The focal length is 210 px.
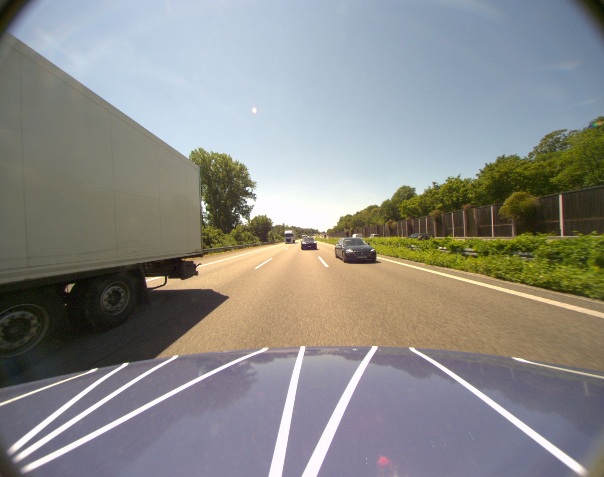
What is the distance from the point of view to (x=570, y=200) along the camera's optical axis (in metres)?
22.0

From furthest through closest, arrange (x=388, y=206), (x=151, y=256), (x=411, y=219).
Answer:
(x=388, y=206)
(x=411, y=219)
(x=151, y=256)

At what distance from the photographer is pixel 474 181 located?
1406 inches

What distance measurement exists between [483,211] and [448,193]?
9.16 meters

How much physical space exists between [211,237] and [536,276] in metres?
29.9

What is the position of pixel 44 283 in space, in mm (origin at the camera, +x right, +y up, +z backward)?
(-3330, -542, -2731)

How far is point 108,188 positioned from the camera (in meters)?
3.70

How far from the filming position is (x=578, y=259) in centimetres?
574

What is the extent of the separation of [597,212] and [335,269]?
2811 centimetres

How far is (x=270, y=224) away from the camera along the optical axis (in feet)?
223

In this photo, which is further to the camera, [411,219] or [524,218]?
[411,219]

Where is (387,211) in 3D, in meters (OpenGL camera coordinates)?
(27.89, 9.66, -69.85)

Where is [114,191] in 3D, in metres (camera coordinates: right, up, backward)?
(-3.39, 0.89, -3.81)

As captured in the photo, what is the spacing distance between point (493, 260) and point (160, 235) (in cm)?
1091

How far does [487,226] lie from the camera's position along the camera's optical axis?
3260 centimetres

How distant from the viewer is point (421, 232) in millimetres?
50988

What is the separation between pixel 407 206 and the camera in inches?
2277

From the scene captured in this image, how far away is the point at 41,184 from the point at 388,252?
17080 mm

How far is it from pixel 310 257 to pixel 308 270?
23.4 feet

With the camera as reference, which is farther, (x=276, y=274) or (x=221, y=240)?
(x=221, y=240)

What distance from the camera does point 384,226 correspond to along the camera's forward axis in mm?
74316

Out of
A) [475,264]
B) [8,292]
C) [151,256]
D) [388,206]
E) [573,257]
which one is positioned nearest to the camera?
[8,292]

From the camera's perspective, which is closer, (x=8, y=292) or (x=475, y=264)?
(x=8, y=292)
